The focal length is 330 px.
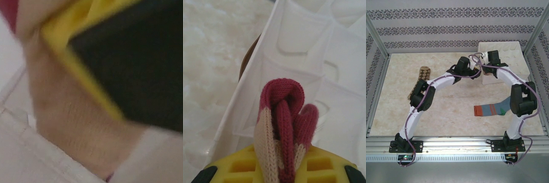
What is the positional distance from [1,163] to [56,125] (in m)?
0.044

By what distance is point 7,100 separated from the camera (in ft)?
0.787

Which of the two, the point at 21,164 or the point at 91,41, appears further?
the point at 21,164

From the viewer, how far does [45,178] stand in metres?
0.133

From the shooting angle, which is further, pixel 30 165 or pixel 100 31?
pixel 30 165

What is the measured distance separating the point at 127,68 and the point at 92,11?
17mm

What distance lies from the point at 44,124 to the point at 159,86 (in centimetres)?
5.2

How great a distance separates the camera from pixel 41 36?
4.10 inches

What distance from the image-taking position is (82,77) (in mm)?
94

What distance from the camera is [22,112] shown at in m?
0.238

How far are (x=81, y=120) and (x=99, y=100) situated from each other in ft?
0.058

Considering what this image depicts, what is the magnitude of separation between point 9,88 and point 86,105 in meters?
0.143

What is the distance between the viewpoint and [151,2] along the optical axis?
6.8cm

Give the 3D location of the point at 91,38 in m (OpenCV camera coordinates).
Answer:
(0.000, -0.012, 0.080)

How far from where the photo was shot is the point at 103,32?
0.077m

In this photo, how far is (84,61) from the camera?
8.7 cm

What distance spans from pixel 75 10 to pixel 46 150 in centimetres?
5.1

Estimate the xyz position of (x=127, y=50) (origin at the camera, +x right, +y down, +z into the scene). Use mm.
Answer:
(8, -9, 78)

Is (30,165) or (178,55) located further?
(30,165)

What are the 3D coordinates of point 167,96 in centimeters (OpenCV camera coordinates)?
(1.8, 0.1, 8.8)

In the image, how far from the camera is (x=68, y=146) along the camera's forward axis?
0.123 metres
